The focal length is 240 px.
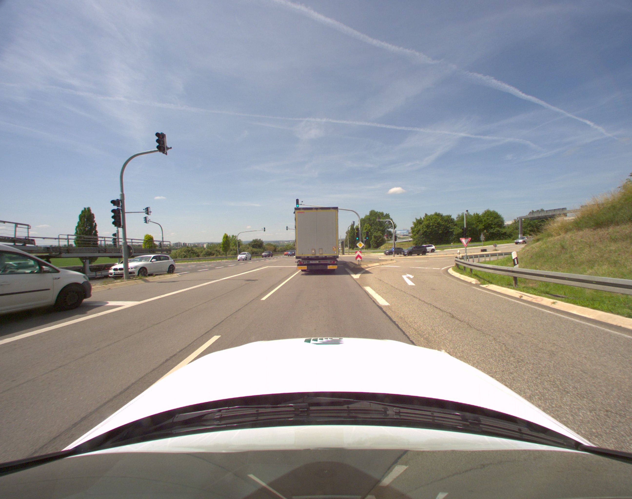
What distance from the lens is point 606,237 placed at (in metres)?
9.66

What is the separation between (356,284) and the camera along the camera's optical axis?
9893 millimetres

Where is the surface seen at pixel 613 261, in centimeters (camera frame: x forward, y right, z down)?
(786, 974, 44)

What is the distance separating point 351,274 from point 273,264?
495 inches

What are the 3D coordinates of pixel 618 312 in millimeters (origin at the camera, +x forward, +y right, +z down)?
(4788, 6041, 1286)

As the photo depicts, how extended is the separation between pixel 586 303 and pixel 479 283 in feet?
14.6

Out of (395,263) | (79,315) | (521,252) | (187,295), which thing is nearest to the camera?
(79,315)

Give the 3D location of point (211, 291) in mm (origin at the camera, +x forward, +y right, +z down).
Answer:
(8845, -4077, 1596)

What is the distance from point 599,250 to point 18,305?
58.5 ft

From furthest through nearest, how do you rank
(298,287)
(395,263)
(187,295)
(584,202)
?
1. (395,263)
2. (584,202)
3. (298,287)
4. (187,295)

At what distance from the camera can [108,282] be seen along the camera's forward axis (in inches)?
412

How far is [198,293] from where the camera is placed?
27.5 feet

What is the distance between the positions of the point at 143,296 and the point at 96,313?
206 cm

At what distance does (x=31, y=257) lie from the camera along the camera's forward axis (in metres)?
5.49

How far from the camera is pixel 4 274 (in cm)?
492

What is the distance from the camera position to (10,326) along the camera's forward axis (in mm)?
4821

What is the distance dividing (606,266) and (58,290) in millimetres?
16290

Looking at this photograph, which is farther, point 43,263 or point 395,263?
point 395,263

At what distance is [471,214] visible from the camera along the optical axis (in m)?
63.9

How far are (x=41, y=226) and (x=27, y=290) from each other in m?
11.2

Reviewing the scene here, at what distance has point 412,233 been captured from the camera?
75184mm

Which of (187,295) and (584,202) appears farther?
(584,202)

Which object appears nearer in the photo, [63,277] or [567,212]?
[63,277]
